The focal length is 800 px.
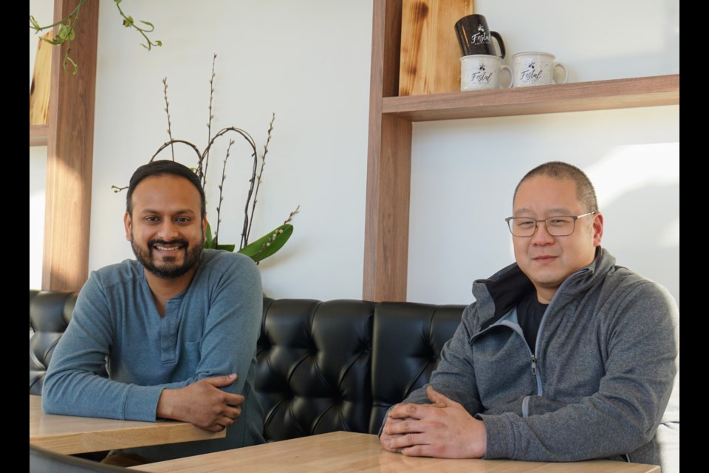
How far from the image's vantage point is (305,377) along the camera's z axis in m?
2.37

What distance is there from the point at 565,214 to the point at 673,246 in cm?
62

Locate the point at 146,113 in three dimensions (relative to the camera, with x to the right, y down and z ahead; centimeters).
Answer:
(-89, -52, 339)

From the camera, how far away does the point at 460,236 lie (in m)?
2.58

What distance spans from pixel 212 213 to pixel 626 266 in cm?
164

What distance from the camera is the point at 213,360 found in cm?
193

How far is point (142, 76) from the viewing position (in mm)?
3416

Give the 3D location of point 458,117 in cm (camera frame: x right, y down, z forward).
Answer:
(33, -38, 256)

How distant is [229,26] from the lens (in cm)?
319

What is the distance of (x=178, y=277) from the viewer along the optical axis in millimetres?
2109

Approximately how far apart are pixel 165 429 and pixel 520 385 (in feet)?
2.56

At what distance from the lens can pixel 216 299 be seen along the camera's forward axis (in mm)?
2057

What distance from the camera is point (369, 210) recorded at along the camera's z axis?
2549mm

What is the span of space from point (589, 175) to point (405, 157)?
2.01 ft

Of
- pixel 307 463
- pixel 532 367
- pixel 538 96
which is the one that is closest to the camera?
pixel 307 463

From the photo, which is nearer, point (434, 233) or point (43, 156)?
point (434, 233)

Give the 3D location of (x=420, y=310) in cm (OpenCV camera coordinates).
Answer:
(19, 21, 224)

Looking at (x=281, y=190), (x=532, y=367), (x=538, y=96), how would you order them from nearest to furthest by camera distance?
(x=532, y=367) → (x=538, y=96) → (x=281, y=190)

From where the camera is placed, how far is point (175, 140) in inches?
129

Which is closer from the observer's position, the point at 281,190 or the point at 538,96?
the point at 538,96

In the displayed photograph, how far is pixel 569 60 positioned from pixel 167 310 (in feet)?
4.50

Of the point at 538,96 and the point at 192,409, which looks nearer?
the point at 192,409

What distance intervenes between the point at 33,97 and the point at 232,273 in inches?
80.0
